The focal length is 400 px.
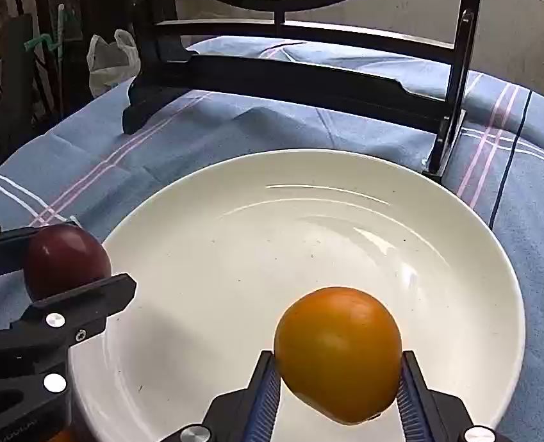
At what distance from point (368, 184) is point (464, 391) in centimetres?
16.2

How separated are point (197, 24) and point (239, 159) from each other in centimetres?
19.4

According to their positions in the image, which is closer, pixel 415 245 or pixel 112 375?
pixel 112 375

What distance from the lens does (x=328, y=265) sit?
247 mm

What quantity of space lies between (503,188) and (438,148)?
81mm

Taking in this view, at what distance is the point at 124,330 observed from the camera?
0.22 meters

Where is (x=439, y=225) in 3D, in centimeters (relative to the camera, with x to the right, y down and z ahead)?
(10.8, 0.1, 24.1)

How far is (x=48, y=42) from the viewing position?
139.8 centimetres

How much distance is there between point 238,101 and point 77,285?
0.34 m

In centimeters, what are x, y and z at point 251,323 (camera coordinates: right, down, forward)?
(-1.3, 5.9, 22.2)

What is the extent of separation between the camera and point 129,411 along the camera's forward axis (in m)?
0.18

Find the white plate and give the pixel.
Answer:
(233,210)

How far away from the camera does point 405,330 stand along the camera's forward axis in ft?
0.67

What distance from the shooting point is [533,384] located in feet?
0.56

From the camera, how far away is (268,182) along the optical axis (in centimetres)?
29.7

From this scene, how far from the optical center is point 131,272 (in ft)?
0.81

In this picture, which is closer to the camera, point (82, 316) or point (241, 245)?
point (82, 316)

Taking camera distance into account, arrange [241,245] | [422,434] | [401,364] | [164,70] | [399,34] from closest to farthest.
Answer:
[422,434], [401,364], [241,245], [399,34], [164,70]
